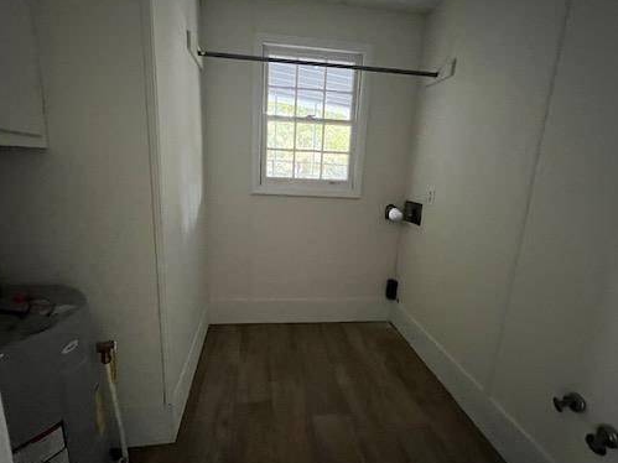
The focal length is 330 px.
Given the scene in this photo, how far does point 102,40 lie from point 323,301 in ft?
7.48

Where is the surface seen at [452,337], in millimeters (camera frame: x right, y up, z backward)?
(900, -670, -2055)

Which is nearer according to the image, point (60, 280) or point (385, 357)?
point (60, 280)

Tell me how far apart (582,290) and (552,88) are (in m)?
0.86

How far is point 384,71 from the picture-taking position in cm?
213

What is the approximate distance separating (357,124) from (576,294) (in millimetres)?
1870

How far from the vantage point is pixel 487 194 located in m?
1.81

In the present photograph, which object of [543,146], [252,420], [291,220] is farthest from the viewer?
[291,220]

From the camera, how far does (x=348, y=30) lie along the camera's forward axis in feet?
8.15

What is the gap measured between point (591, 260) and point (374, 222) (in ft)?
5.39

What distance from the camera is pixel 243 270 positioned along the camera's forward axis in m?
2.72

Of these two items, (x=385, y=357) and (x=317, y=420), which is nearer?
(x=317, y=420)

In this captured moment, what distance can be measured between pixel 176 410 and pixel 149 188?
3.65ft

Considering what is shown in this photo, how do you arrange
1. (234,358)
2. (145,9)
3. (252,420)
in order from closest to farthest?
(145,9) < (252,420) < (234,358)

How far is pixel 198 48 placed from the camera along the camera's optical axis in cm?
212

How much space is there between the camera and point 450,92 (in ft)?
7.23

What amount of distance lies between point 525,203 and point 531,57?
0.67m

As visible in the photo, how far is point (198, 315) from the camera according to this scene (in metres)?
2.30

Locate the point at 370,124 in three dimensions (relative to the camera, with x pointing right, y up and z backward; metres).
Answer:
(0.49, 0.83, -2.64)

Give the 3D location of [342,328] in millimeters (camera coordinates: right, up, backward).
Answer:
(284, -840, -2800)

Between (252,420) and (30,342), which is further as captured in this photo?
(252,420)

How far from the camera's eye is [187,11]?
187 centimetres

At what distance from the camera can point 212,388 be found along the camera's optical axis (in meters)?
1.97
